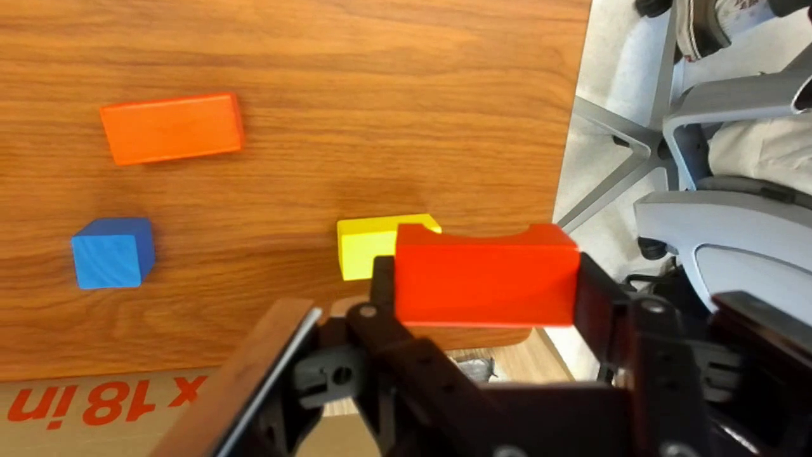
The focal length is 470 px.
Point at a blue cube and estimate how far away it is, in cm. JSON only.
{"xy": [114, 249], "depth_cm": 24.0}
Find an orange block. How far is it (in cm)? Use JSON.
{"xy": [190, 125], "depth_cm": 22.8}
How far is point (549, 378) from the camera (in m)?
0.355
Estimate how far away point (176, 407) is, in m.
0.304
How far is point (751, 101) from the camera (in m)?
0.546
